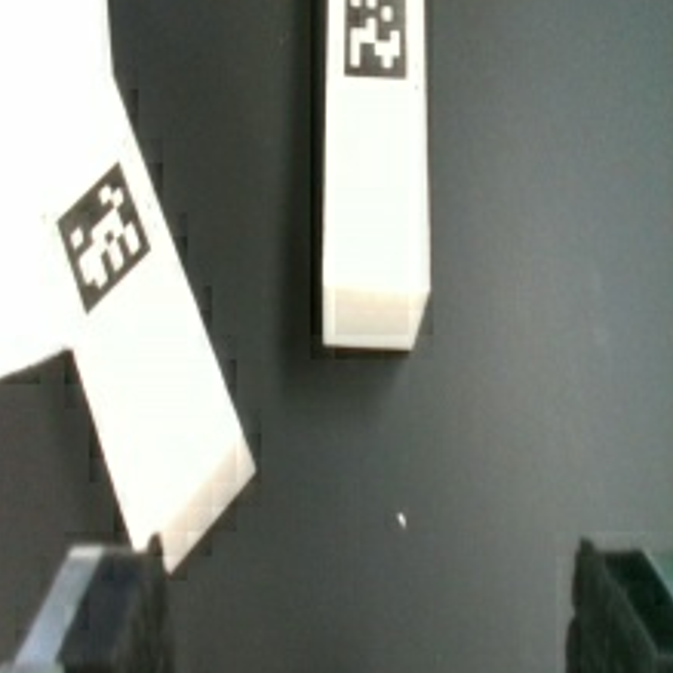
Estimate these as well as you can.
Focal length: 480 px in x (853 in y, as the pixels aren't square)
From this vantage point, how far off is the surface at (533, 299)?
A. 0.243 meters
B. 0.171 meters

B

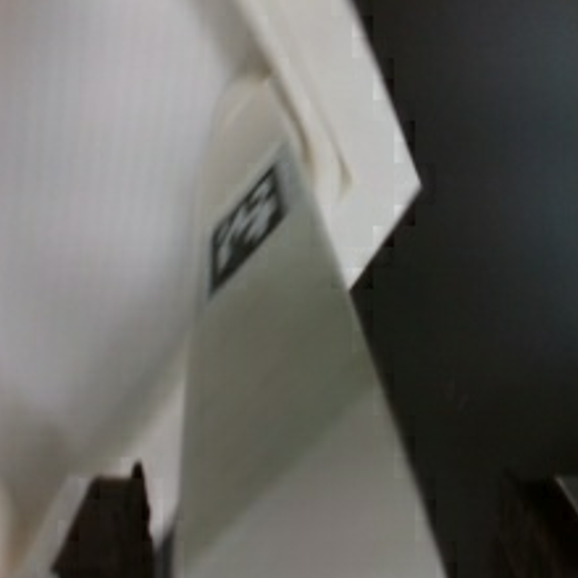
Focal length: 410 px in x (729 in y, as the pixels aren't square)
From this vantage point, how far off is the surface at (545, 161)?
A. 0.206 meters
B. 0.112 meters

A

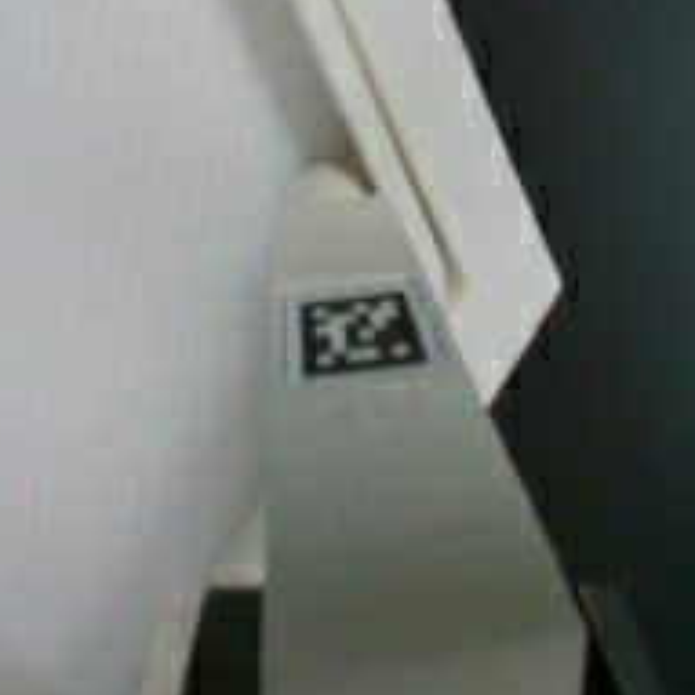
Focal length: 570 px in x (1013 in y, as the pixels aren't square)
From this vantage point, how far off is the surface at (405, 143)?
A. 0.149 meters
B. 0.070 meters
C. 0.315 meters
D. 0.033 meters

A

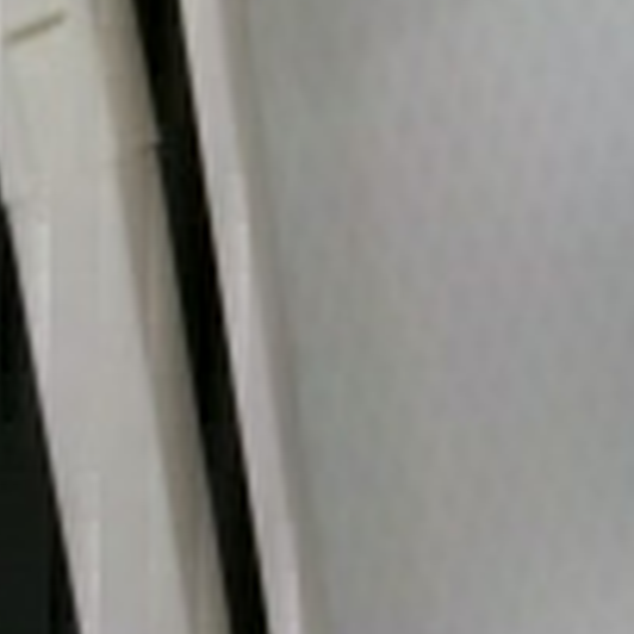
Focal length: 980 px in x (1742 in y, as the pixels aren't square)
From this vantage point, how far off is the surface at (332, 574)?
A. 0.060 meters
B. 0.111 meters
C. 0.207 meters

C

